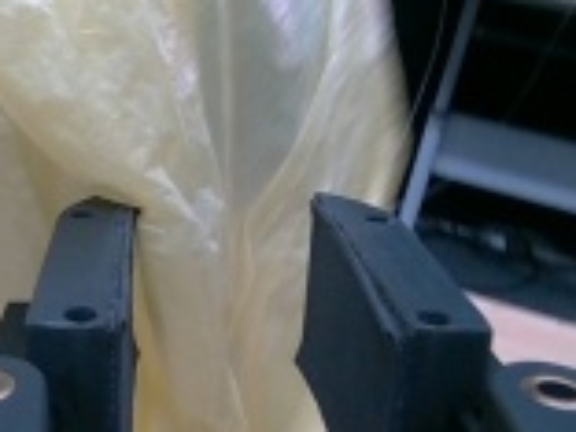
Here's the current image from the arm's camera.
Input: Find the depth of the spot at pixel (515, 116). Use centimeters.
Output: 195.1 cm or so.
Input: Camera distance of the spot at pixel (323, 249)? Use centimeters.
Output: Its depth is about 10.3 cm.
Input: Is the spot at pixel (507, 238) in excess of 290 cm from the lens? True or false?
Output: false
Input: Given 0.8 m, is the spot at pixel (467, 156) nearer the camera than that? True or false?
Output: false
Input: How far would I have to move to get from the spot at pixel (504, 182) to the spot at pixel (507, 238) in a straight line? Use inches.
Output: Just about 13.7 in.
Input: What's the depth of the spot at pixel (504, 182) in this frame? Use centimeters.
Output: 189.2 cm, roughly.
